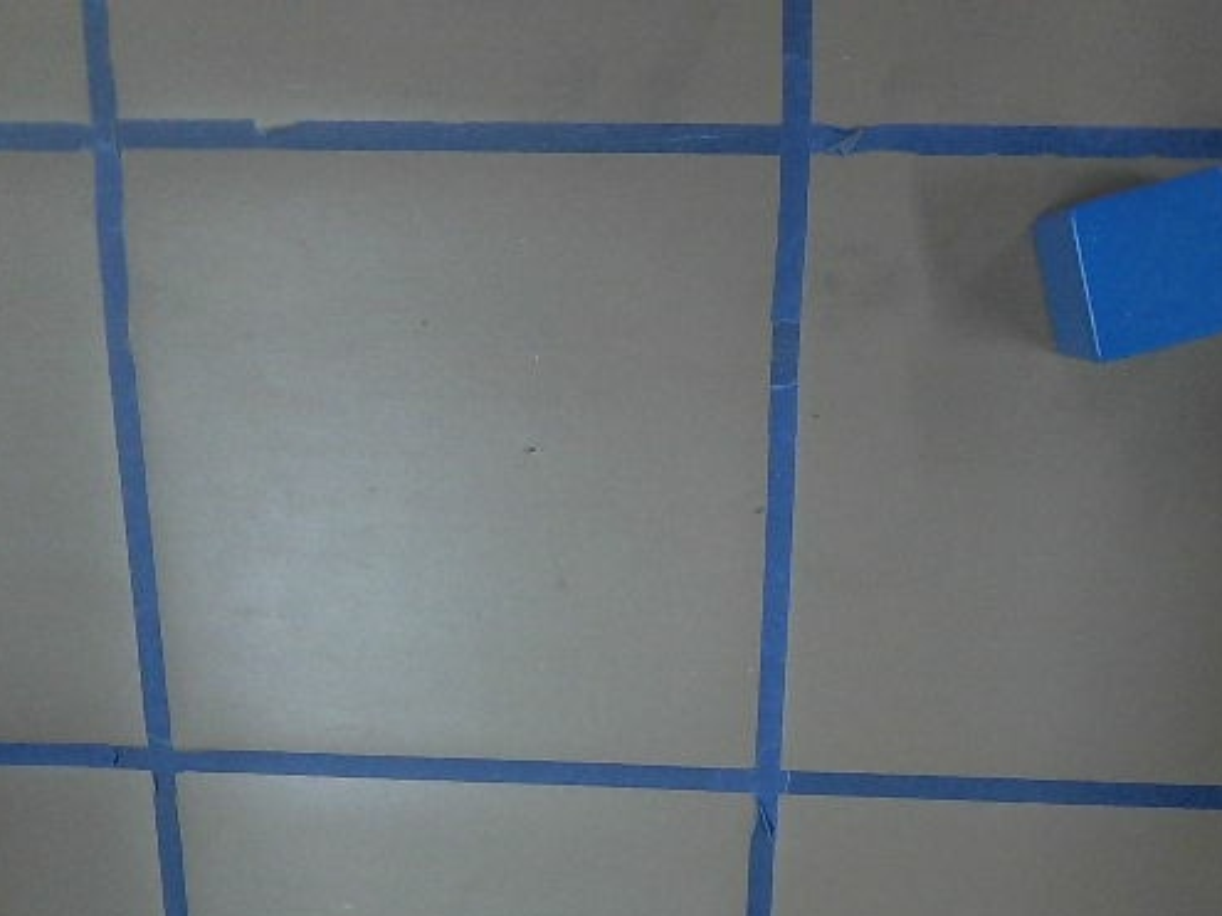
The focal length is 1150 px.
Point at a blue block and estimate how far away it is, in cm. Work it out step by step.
Location: (1144, 262)
Endpoints: (1127, 190), (1166, 348)
Size in pixels = √((1166 − 1127)² + (348 − 190)²) = 163 px
True size ≈ 5.0 cm
Depth = focal length × true size / size in pixels = 1150 × 5.0 / 163 = 35.3 cm
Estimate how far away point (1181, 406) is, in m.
0.412
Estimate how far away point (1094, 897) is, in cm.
46.1
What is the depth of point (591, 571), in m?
0.438
